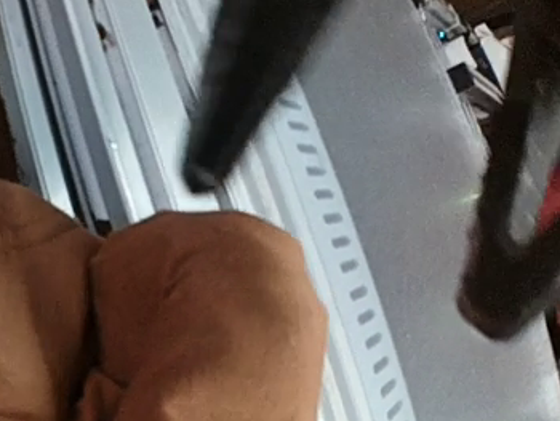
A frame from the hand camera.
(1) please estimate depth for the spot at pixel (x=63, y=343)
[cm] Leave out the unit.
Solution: 9.5
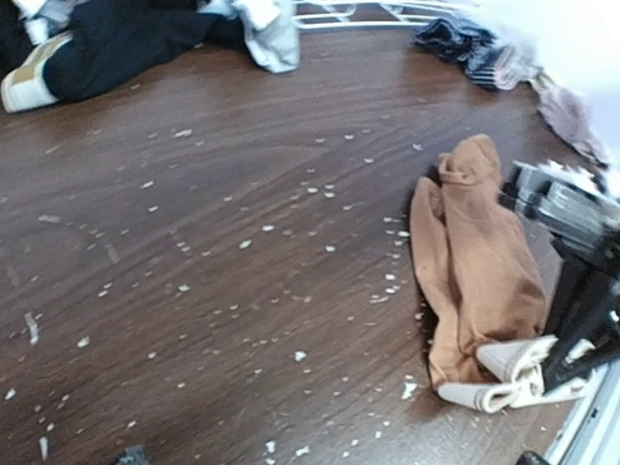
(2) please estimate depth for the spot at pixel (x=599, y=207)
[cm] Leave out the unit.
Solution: 17.3
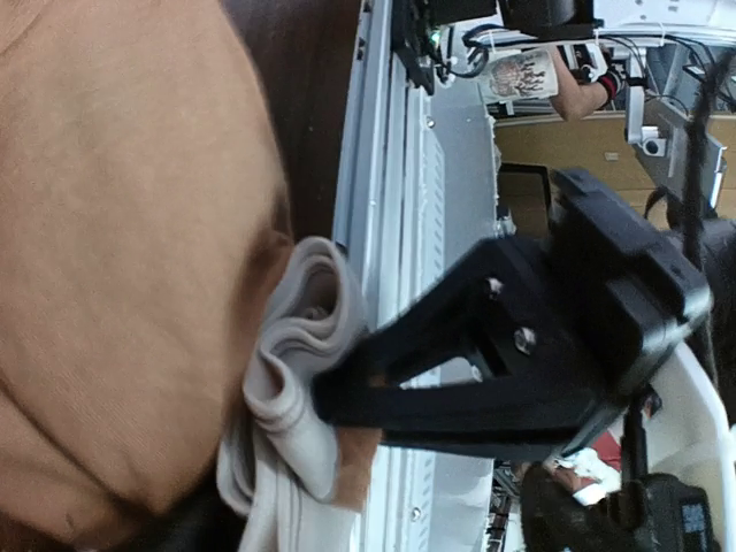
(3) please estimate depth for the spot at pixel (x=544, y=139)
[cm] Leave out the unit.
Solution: 254.5
